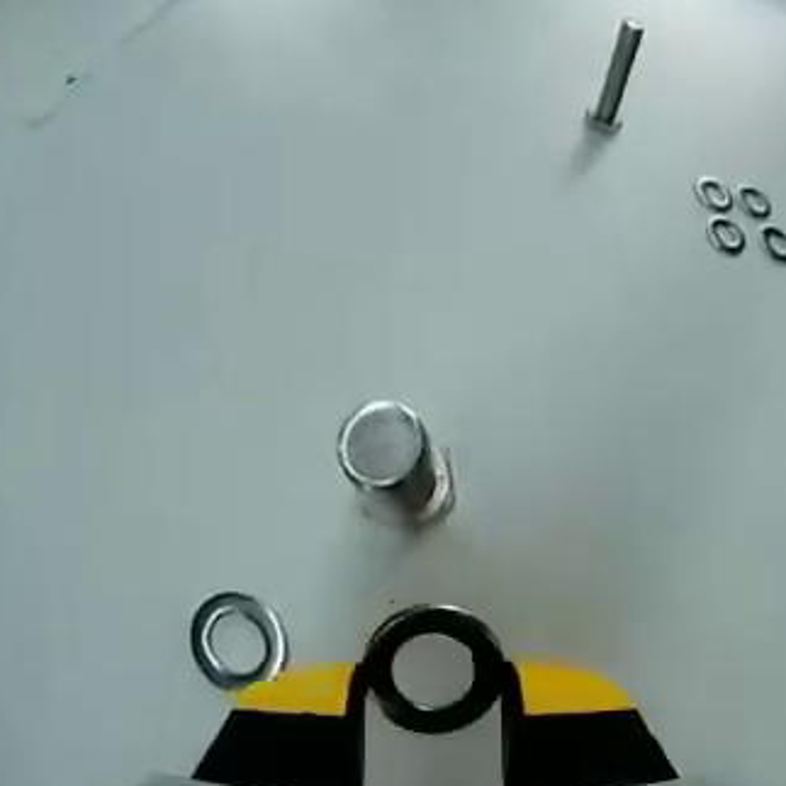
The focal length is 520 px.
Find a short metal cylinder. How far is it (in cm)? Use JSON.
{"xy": [385, 451], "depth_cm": 10.4}
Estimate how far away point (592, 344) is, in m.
0.179
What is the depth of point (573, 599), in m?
0.160
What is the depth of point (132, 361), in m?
0.186
